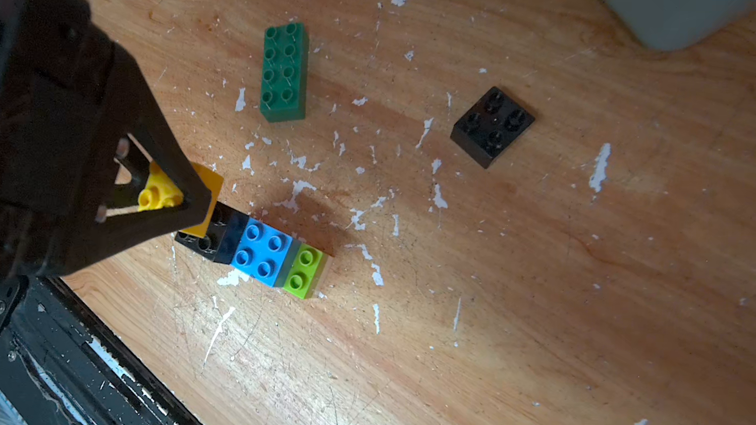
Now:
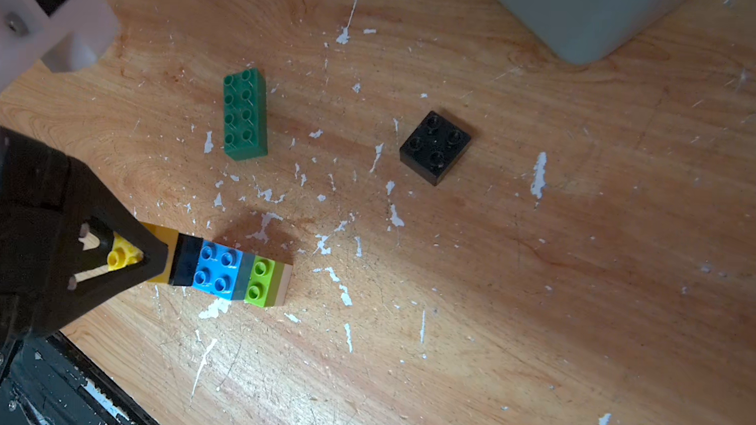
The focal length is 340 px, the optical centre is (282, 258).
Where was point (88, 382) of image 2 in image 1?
[94, 340]
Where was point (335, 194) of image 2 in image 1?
[376, 167]
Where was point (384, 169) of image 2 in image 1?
[431, 146]
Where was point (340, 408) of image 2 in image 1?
[361, 389]
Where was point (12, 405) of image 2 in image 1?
[12, 356]
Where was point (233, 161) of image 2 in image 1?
[266, 123]
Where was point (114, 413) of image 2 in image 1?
[119, 373]
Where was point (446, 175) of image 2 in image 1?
[499, 158]
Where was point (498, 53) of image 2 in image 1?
[570, 32]
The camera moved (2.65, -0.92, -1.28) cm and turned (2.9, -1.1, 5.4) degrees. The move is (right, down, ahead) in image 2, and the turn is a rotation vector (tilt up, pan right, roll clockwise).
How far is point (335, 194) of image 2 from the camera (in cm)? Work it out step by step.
Same point in image 1: (376, 167)
Lens distortion: small
Corrected for the turn = (376, 167) rotated by (-2.9, 1.1, -5.4) degrees = (374, 176)
Parallax in x = 374 - 335 = 39 px
Pixels from centre = 374 - 282 = 92 px
Depth = (focal length × move right - pixels from centre × move ahead) / parallax = (340 × 2.65 - 92 × (-1.28)) / 39 = (901 - (-117.76)) / 39 = 1018.76 / 39 = 26.1 cm
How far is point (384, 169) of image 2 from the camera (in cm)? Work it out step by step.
Same point in image 1: (431, 146)
Lens distortion: small, but non-square pixels can throw off triangulation
Depth ≈ 25.3 cm
